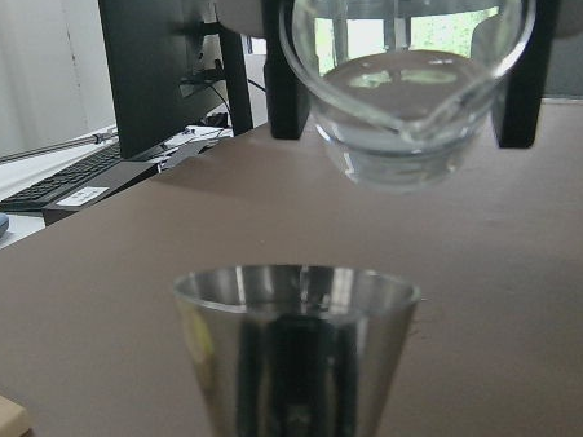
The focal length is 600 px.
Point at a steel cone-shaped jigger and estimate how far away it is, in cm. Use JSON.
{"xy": [294, 345], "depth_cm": 10.0}
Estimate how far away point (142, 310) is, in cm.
55.1
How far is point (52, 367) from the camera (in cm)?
48.4
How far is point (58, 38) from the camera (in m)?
2.324
